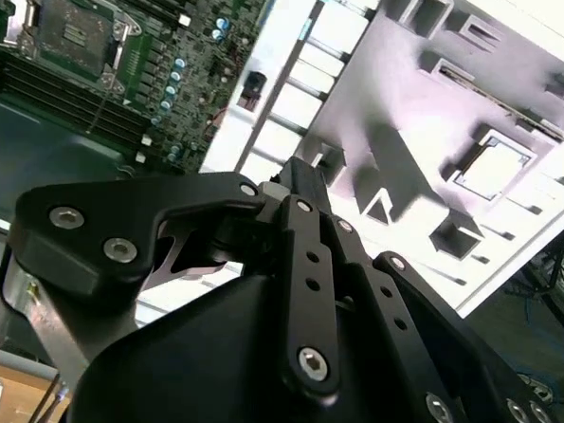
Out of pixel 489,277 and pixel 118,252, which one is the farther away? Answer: pixel 489,277
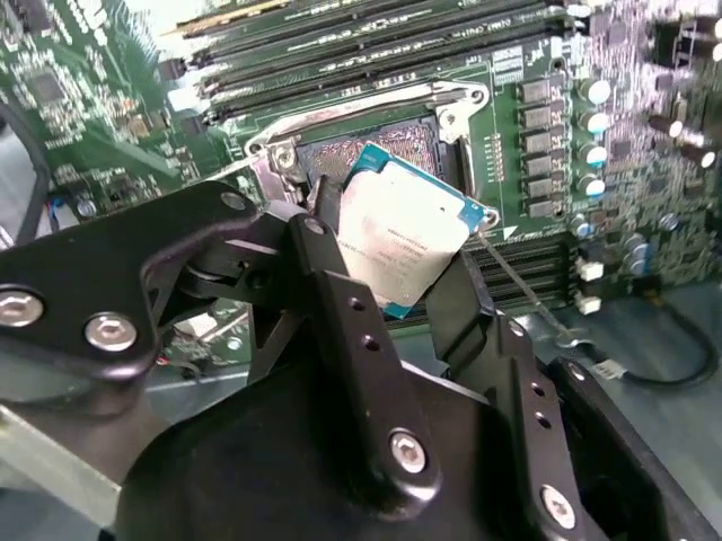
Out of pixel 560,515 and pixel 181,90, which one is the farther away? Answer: pixel 181,90
